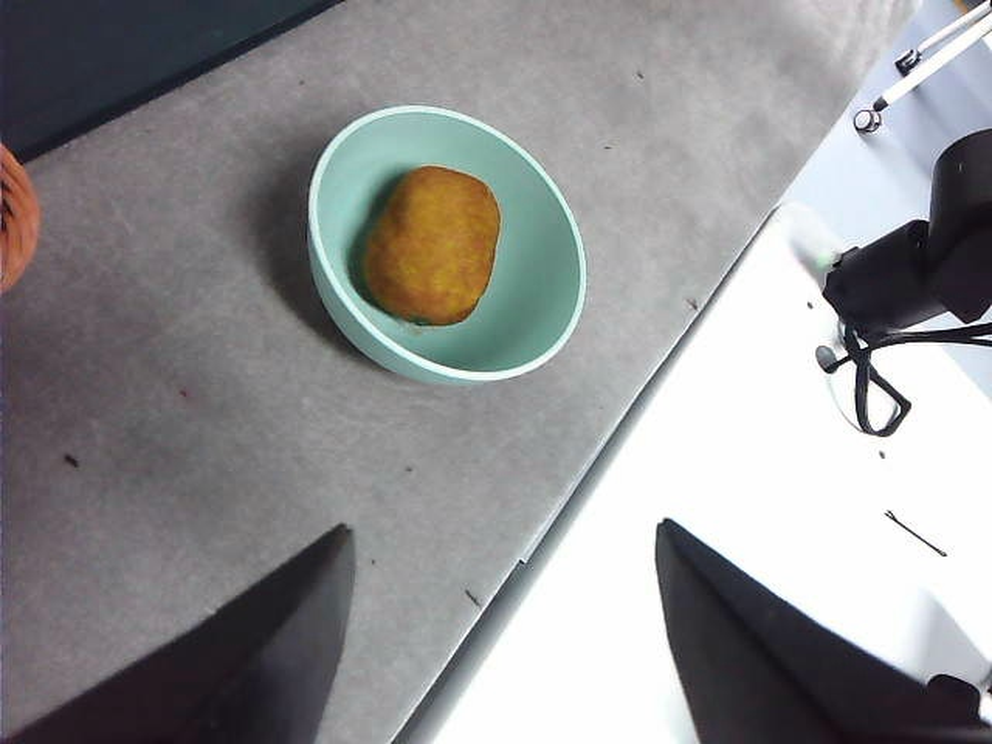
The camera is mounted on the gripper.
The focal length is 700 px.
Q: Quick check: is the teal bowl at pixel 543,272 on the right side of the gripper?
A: Yes.
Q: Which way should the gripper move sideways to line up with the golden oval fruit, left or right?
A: left
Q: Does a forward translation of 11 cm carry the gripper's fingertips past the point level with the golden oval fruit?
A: No.
